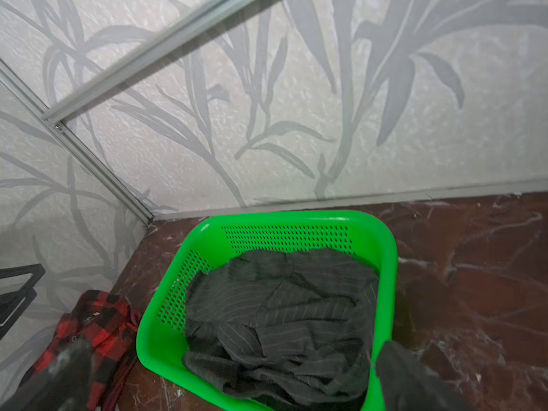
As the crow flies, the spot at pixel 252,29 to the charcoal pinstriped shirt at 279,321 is 39.9 cm.
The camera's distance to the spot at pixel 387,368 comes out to 9.6 cm.
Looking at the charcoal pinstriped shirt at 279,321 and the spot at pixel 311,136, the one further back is the spot at pixel 311,136.
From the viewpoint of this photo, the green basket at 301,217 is 47.1 cm away.
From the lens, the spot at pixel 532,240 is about 41.2 cm away.
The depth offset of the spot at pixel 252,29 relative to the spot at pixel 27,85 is -20.3 cm.
